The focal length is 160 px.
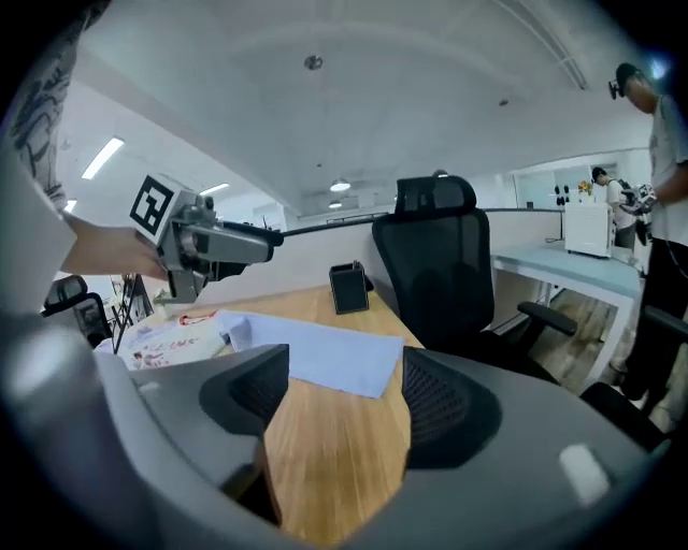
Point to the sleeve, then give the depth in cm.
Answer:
[323,361], 25.9 cm

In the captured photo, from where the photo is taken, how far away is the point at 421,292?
1.896ft

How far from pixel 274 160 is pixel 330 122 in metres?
1.501

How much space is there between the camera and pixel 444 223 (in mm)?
570

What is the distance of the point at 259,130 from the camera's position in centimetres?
216.6

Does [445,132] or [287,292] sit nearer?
[287,292]

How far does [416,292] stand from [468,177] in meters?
5.719

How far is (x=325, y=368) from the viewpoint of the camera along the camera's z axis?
0.788ft

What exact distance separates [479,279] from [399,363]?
1.932 feet

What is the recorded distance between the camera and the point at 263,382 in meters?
0.061

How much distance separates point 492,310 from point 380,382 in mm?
701

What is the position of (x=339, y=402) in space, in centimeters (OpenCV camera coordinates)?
(-0.6, 17.7, 17.8)

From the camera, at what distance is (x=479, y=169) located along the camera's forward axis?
3.401 metres

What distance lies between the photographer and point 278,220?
193.38 inches

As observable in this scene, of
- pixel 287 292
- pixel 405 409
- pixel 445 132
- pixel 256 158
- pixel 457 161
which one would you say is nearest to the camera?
pixel 405 409

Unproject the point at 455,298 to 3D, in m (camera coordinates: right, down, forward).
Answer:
(0.444, 0.119, 0.566)

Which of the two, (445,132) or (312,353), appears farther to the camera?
(445,132)

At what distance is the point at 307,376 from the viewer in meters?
0.228
